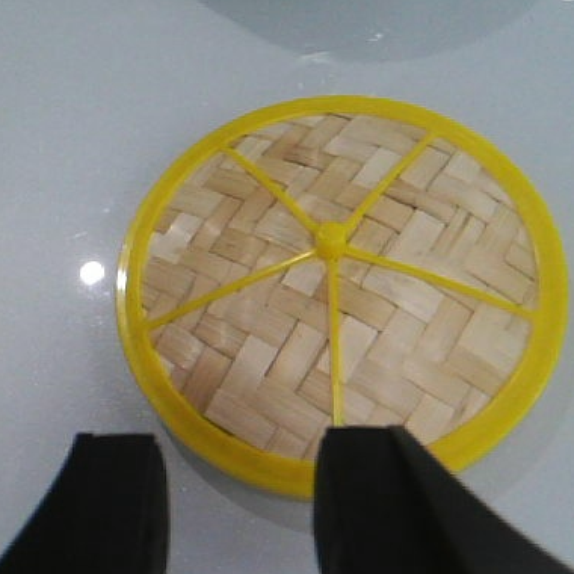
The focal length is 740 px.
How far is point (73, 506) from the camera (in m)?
0.088
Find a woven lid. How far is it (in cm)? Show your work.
Pixel: (342, 262)
Opposite edges: (121, 330), (561, 251)
Apparent size = sqrt((561 - 121)**2 + (330 - 251)**2) = 447 px
Physical size ~ 21.6 cm
Distance = focal length * physical size / apparent size = 740 * 21.6 / 447 = 35.8 cm
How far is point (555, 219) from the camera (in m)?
0.390
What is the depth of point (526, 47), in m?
0.443
